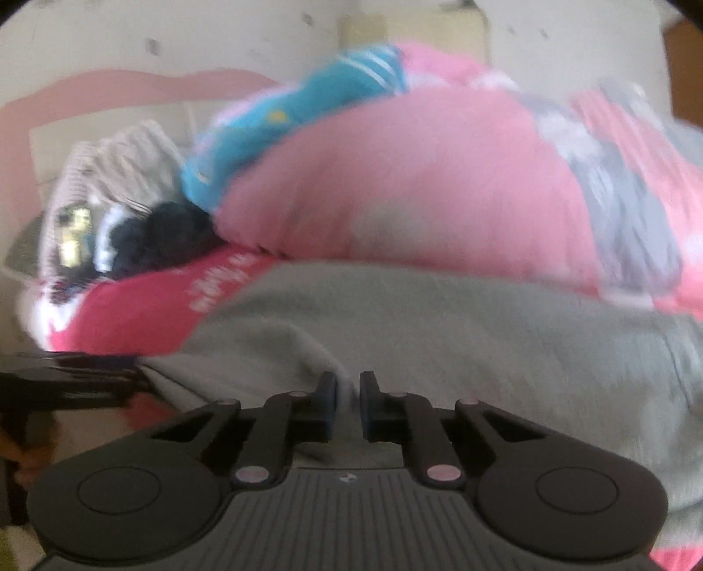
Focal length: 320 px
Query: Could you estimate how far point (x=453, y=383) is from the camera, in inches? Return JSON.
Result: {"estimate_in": 7.9}
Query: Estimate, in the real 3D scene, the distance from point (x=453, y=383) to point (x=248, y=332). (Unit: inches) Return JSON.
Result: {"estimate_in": 5.7}
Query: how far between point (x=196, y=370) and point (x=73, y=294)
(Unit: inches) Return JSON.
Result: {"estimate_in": 17.2}
